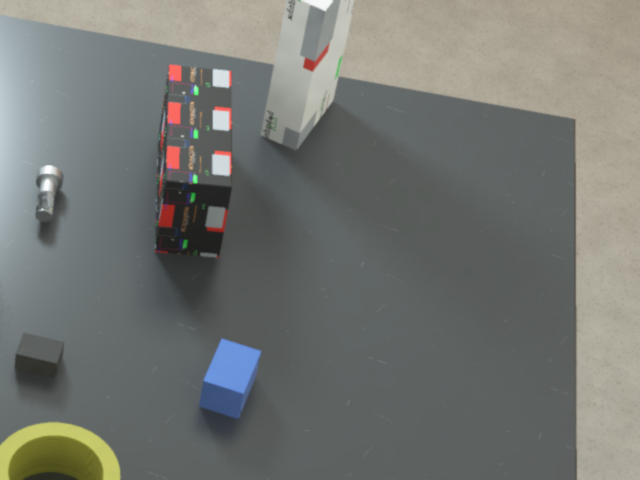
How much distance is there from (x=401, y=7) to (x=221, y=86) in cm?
168.7

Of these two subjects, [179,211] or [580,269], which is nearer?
[179,211]

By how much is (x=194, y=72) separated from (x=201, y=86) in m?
0.02

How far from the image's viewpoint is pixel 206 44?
136.25 inches

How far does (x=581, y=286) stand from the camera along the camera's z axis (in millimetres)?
3201

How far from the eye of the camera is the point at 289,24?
1960 millimetres

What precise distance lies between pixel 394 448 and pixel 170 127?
0.36 m

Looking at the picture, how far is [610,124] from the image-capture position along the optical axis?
137.16 inches

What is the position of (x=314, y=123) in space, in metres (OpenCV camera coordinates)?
(-0.005, -0.116, 2.081)

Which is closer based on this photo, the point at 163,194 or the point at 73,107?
the point at 163,194

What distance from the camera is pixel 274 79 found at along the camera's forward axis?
2010mm

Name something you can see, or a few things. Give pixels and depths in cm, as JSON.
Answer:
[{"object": "bolt", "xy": [47, 191], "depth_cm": 193.2}, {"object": "block", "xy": [39, 355], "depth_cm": 179.1}]

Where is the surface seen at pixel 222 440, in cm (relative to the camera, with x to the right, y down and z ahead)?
(-8.3, 17.1, 178.3)

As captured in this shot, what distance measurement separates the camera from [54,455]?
1715 mm

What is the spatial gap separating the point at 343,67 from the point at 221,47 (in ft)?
0.67

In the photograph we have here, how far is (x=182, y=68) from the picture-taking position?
1.97 meters

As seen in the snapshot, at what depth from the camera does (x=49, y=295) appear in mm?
1868
